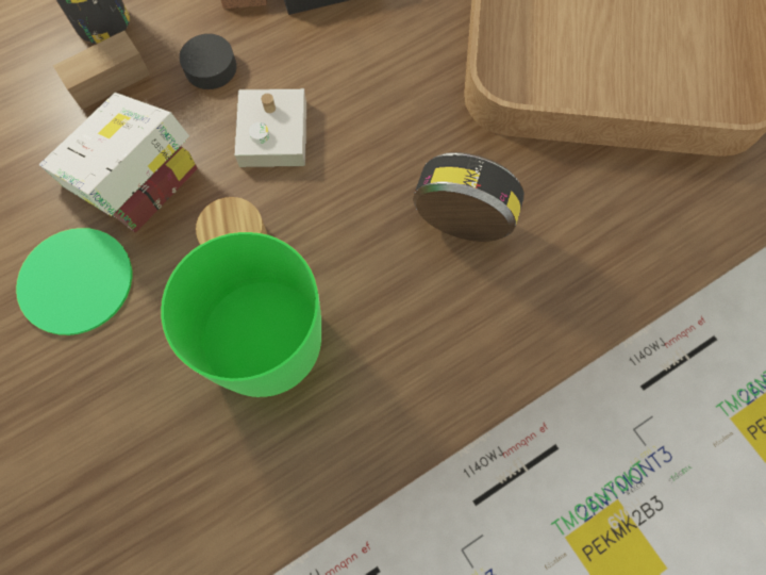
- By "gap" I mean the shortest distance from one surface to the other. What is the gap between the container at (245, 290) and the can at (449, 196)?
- About 109 mm
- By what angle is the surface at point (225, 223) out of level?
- About 0 deg
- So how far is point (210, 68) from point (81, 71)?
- About 112 mm
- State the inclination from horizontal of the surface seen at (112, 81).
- About 90 deg
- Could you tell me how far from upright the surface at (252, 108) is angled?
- About 90 deg
